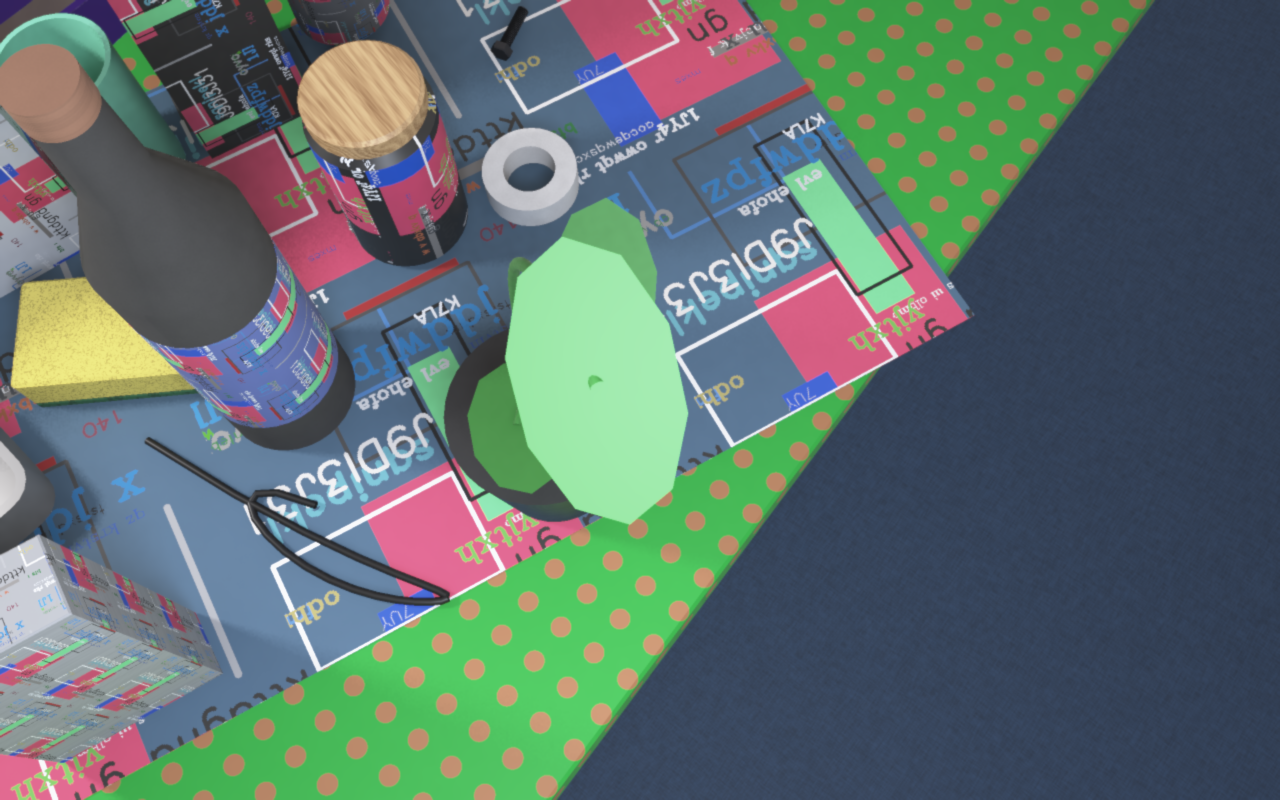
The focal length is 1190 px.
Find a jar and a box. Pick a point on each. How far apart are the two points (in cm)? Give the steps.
Jar: pixel (384, 151), depth ≈ 61.0 cm
Box: pixel (86, 652), depth ≈ 51.8 cm
Gap across the image ≈ 26.2 cm
Depth gap = 61.0 - 51.8 = 9.2 cm
Total distance = √(gap across the image² + depth gap²) = √(26.2² + 9.2²) = 27.8 cm
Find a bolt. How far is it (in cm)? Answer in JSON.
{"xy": [509, 35], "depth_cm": 77.3}
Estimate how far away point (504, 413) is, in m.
0.539
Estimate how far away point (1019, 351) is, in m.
1.608
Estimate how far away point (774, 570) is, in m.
1.510
